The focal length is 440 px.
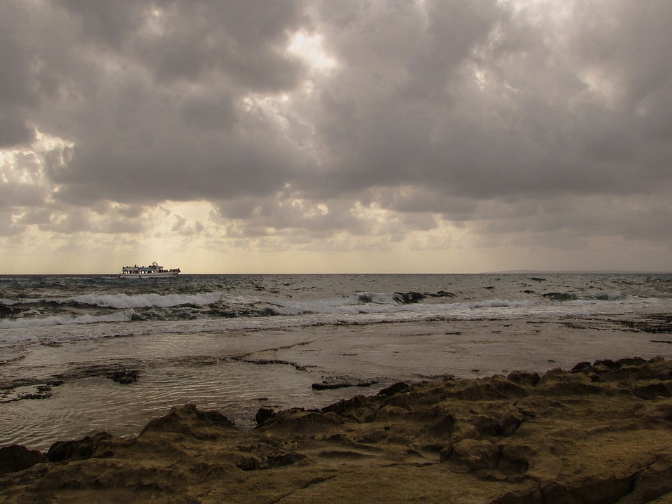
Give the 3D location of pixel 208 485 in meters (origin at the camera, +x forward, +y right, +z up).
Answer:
(3.08, -0.91, -1.67)

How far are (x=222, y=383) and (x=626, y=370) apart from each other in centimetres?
626

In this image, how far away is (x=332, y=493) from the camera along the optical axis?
2943mm

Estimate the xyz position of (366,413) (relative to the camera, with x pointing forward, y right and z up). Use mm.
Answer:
(4936, 331, -1809)

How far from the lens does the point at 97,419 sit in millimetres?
5399

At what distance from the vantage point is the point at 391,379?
773cm

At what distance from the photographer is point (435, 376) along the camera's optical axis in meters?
7.87

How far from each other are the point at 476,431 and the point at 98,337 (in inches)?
493

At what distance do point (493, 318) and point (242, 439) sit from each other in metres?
17.5

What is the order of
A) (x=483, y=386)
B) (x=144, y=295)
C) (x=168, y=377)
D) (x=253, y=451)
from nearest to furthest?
(x=253, y=451) → (x=483, y=386) → (x=168, y=377) → (x=144, y=295)

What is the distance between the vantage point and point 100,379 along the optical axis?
750cm

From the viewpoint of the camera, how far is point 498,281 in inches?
2794

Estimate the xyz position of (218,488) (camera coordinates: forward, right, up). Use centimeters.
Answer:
(302, -83, -166)

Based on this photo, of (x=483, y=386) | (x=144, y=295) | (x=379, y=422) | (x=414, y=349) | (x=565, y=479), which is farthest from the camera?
(x=144, y=295)

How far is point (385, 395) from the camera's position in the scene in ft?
18.7

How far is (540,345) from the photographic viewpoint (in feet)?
38.5

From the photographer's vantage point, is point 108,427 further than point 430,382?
No

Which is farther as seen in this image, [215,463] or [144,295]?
[144,295]

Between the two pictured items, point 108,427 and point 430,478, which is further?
point 108,427

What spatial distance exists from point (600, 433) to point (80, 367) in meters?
8.86

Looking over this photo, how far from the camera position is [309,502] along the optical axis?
2.80 metres

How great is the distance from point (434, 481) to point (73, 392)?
6026mm

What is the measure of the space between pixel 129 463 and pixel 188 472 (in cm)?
56
